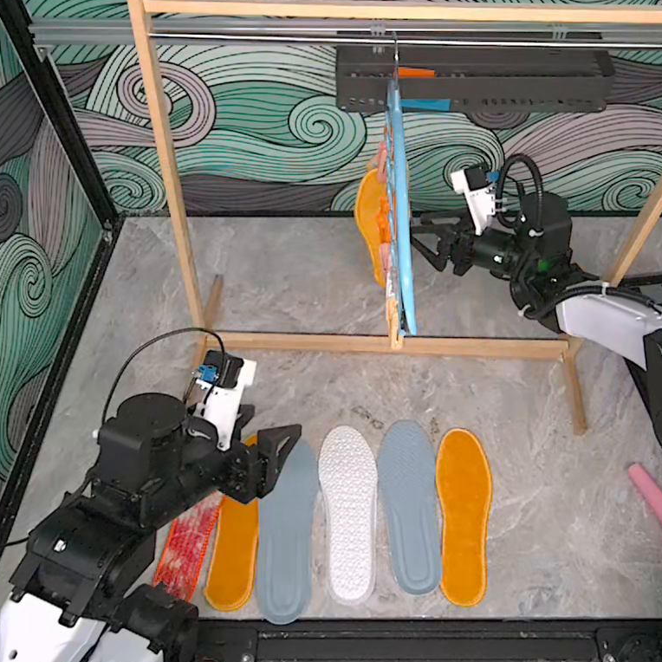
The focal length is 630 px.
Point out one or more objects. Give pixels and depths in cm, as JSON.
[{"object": "white insole", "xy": [348, 474], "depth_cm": 89.7}]
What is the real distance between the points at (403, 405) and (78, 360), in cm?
53.8
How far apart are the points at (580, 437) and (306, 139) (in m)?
0.689
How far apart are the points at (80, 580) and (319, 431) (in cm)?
49.3
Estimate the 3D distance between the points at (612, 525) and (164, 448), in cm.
62.8
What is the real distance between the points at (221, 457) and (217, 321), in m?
0.489
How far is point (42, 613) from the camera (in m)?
0.468
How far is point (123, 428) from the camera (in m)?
0.516
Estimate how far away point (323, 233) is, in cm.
121.2
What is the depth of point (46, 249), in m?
1.067
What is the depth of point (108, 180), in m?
1.212
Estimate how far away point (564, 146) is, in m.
1.168
